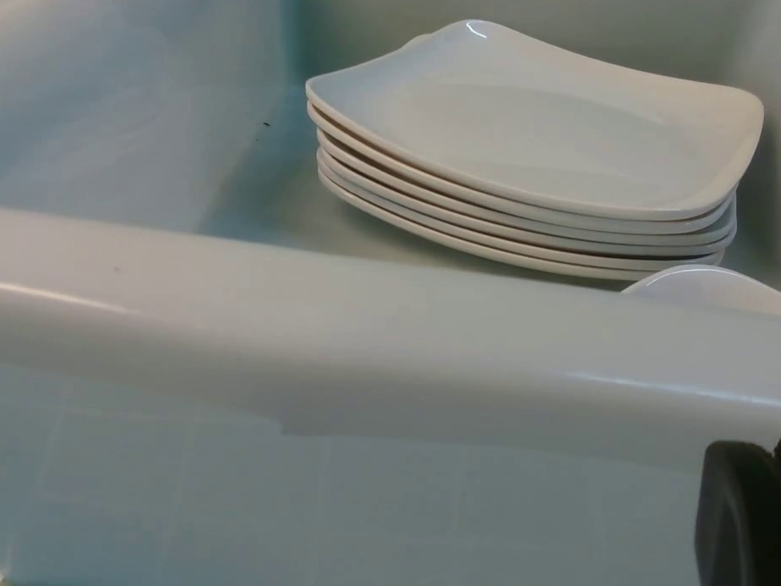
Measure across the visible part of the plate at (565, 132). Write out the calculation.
True span ≈ 24.3 cm
Opposite edges: (345, 69), (741, 175)
Span in the image = √((741 − 345)² + (175 − 69)²) = 410 px
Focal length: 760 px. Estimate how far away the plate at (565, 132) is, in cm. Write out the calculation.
Distance from the camera = focal length × true span / span in the image = 760 × 24.3 / 410 = 45.0 cm
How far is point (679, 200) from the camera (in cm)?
40.1
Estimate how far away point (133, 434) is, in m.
0.166
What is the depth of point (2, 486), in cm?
19.6
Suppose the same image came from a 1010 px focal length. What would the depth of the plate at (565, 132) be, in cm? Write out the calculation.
Distance from the camera = focal length × true span / span in the image = 1010 × 24.3 / 410 = 59.9 cm
